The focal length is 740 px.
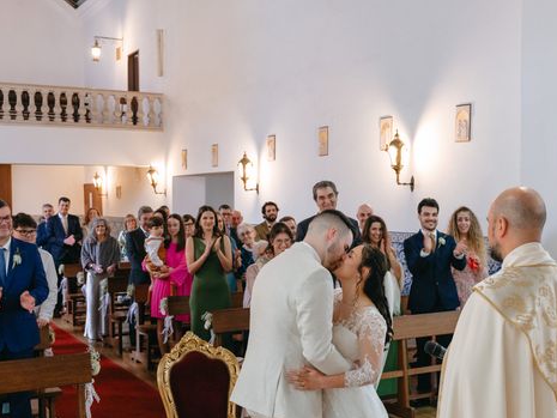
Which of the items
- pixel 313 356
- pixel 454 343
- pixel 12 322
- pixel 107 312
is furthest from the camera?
pixel 107 312

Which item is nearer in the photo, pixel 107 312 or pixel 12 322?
pixel 12 322

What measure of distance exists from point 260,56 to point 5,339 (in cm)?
814

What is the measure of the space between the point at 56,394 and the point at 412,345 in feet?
14.5

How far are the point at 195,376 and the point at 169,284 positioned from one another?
4.31m

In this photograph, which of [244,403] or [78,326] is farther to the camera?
[78,326]

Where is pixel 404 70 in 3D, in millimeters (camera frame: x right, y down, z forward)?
(1490, -1644, 8839)

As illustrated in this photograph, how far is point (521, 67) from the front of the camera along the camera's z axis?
707 centimetres

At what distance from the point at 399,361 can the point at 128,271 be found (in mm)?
5260

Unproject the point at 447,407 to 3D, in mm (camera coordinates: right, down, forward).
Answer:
(551, 648, 2403)

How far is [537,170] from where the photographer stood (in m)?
6.87

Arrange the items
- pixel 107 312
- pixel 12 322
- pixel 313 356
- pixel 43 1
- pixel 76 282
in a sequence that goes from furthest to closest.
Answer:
pixel 43 1
pixel 76 282
pixel 107 312
pixel 12 322
pixel 313 356

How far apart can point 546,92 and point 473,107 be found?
113 cm

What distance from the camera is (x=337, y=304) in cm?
340

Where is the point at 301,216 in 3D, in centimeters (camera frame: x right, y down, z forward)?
(34, 11, 1118)

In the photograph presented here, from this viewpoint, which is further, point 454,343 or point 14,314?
point 14,314

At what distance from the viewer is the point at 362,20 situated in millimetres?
9574

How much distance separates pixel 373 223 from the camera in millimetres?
6129

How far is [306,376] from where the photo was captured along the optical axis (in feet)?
9.98

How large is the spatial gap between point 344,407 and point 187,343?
3.01 ft

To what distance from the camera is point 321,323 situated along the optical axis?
2.97m

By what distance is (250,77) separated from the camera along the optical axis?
12.5 meters

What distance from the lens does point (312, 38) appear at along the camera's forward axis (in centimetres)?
1073
